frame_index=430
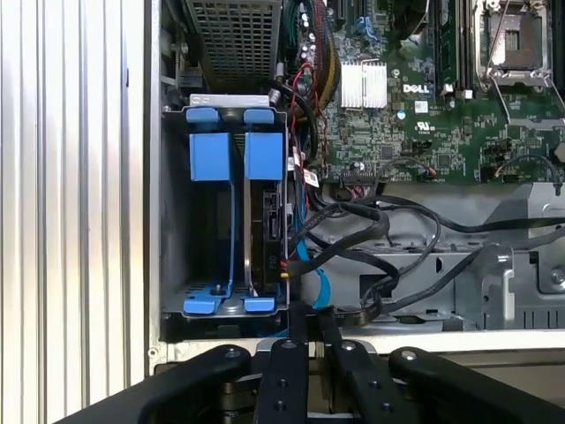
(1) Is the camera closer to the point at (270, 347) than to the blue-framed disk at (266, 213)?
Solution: Yep
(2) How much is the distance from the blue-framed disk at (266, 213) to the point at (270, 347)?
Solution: Estimated: 10.0 cm.
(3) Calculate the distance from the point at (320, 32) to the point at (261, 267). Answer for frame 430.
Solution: Straight line: 18.6 cm.
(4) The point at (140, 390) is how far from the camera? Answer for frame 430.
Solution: The camera is 8.1 cm from the point at (140, 390).
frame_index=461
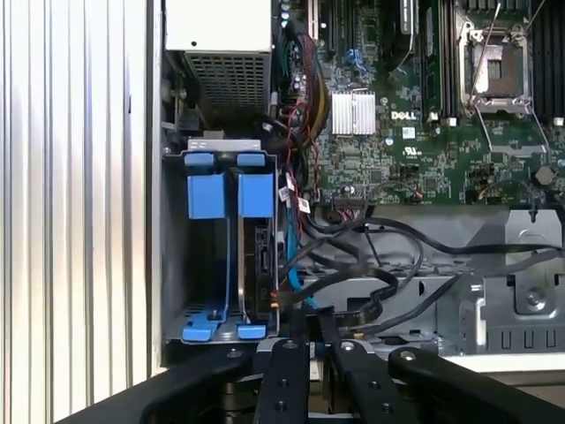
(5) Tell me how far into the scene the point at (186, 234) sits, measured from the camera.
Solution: Depth: 27.6 cm.
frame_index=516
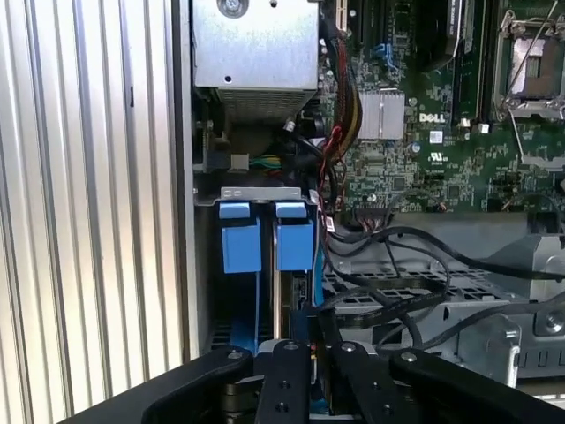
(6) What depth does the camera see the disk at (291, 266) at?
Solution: It's about 19.8 cm away.
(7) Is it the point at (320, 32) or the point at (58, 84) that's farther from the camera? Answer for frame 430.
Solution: Probably the point at (58, 84).
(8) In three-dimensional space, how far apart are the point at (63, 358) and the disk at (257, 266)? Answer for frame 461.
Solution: That's roughly 25.6 cm.
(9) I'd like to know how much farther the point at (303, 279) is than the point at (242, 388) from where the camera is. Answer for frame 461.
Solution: 17.8 cm.
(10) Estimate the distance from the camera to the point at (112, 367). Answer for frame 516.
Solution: Approximately 34.1 cm.
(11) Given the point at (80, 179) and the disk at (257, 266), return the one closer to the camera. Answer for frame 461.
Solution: The disk at (257, 266) sits closer.
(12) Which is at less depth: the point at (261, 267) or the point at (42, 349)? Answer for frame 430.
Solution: the point at (261, 267)
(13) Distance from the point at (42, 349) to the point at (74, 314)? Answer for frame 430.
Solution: I'd say 4.2 cm.
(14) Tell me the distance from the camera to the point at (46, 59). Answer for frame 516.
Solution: The camera is 30.1 cm from the point at (46, 59).
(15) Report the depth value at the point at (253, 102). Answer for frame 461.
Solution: It's 29.1 cm away.
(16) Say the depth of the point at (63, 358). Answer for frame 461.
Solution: Around 33.7 cm.
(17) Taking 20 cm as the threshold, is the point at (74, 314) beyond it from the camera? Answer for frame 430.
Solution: Yep
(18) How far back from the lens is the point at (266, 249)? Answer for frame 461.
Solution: About 21.8 cm from the camera.
